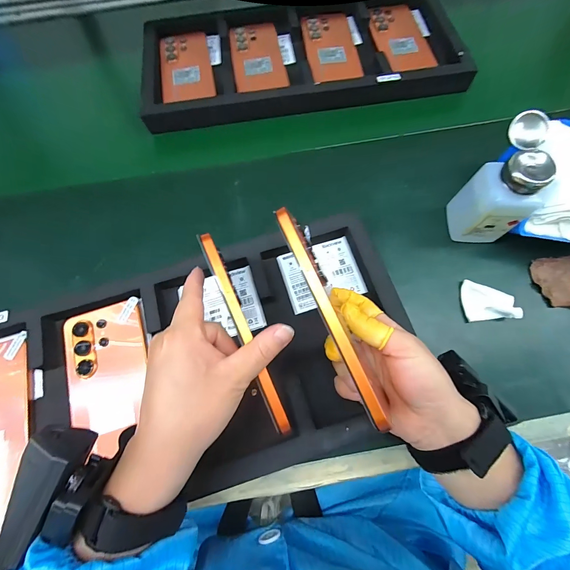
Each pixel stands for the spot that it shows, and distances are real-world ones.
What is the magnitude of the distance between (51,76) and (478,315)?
1750 millimetres

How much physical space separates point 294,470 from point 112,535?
15.9 cm

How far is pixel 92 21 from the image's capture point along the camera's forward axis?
99.6 centimetres

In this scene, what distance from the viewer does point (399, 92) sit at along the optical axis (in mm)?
428

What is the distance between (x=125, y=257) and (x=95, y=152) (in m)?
1.598

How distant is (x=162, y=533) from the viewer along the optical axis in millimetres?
181

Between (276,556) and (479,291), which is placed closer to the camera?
(276,556)

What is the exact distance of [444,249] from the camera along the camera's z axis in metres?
0.344

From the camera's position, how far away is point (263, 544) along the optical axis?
25.3 cm

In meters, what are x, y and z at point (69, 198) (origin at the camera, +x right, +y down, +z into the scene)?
(-0.290, -0.115, 0.398)

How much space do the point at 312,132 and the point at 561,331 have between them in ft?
2.407

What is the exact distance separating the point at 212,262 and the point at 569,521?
304 mm

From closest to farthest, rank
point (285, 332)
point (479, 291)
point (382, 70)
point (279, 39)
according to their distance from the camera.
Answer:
1. point (285, 332)
2. point (479, 291)
3. point (382, 70)
4. point (279, 39)

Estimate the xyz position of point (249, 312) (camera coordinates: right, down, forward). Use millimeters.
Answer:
(-38, 29, 314)

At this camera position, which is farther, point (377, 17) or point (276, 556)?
point (377, 17)

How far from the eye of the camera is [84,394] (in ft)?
0.932

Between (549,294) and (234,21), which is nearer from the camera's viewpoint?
(549,294)

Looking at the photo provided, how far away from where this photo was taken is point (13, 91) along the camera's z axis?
4.221 feet

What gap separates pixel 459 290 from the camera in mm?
328

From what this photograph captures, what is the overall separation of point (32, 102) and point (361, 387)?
73.01 inches

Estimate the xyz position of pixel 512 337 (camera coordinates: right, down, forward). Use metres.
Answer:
(0.238, 0.055, 0.305)

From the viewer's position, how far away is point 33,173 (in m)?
1.542

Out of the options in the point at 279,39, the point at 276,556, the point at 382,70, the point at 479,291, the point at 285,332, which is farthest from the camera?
the point at 279,39
